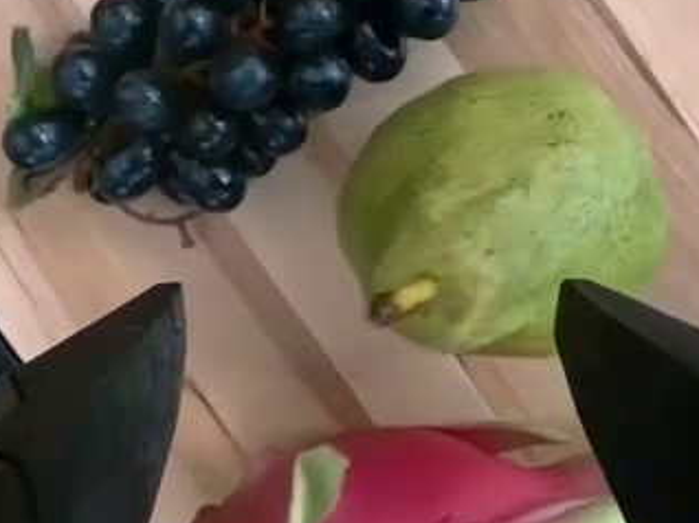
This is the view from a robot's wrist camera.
If a vertical crop line were drawn between the dark grapes at (247, 23) and the pear, which side, right or left, should you keep to retain the dark grapes at (247, 23)?
Answer: Left
Which side of the frame, left or right, holds the pear?
Answer: Right
After turning this image a quarter turn counterclockwise, is the dark grapes at (247, 23) below or above the pink dragon fruit at (401, 506)?
Answer: Below
